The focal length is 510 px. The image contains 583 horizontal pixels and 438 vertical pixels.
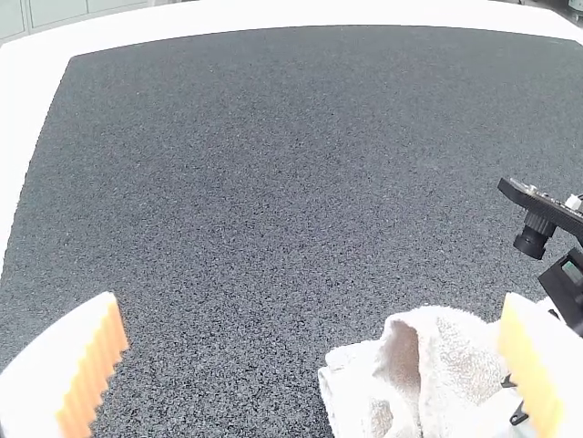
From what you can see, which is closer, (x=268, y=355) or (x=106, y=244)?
(x=268, y=355)

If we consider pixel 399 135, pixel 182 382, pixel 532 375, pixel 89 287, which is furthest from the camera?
pixel 399 135

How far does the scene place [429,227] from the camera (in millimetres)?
405

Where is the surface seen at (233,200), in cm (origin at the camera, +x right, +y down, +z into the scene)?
(-7.0, -2.3, 41.5)

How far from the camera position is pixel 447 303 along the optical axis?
0.346 metres

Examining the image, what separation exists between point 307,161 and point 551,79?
0.469 meters

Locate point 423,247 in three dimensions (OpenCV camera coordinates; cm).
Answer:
(8.2, 1.6, 38.7)

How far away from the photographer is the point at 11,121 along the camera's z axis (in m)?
0.521

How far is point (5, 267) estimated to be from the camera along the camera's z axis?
338 millimetres

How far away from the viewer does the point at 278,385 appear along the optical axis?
292mm

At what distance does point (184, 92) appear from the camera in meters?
0.554

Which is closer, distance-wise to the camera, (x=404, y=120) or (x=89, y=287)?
(x=89, y=287)

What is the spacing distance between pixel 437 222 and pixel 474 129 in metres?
0.177

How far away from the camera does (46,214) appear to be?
0.388 meters

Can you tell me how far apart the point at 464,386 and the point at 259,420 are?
119 millimetres

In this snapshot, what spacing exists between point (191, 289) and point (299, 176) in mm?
153

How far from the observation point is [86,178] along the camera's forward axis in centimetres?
42.7

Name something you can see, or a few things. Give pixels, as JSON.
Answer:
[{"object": "towel", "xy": [437, 342]}]
